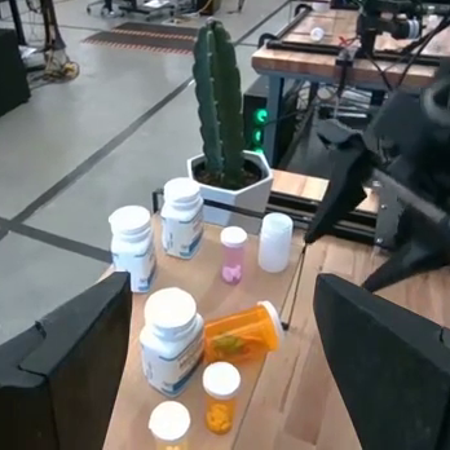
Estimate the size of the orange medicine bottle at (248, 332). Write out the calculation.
Real span ≈ 6.9 cm
Edges: (204, 350), (279, 321)
Apparent span = √((279 - 204)² + (350 - 321)²) = 80 px
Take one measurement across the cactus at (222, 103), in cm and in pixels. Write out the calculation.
Real span ≈ 6.2 cm
Edges: (198, 106), (240, 101)
Apparent span = √((240 - 198)² + (106 - 101)²) = 42 px
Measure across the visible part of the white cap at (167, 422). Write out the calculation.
Real span ≈ 2.6 cm
Edges: (149, 422), (189, 422)
Apparent span = 189 - 149 = 40 px
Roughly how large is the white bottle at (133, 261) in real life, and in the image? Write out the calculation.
Real span ≈ 9.1 cm
Edges: (128, 206), (137, 292)
Apparent span = √((137 - 128)² + (292 - 206)²) = 86 px
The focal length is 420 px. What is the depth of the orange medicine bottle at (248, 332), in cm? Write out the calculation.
Depth = focal length × real span / apparent span = 420 × 6.9 / 80 = 36.2 cm
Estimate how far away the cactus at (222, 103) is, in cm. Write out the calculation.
Depth = focal length × real span / apparent span = 420 × 6.2 / 42 = 62.0 cm
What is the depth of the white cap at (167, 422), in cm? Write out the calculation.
Depth = focal length × real span / apparent span = 420 × 2.6 / 40 = 27.3 cm
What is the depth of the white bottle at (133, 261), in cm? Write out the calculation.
Depth = focal length × real span / apparent span = 420 × 9.1 / 86 = 44.4 cm
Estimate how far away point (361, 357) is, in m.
0.083
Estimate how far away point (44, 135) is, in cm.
303.6
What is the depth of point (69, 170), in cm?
262.4
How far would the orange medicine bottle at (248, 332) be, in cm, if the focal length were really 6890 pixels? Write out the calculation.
Depth = focal length × real span / apparent span = 6890 × 6.9 / 80 = 594.3 cm
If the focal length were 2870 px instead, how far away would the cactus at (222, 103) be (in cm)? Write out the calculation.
Depth = focal length × real span / apparent span = 2870 × 6.2 / 42 = 423.7 cm
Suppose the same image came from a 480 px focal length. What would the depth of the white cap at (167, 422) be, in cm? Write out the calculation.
Depth = focal length × real span / apparent span = 480 × 2.6 / 40 = 31.2 cm
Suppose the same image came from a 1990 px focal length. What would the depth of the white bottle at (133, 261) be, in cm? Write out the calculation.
Depth = focal length × real span / apparent span = 1990 × 9.1 / 86 = 210.6 cm
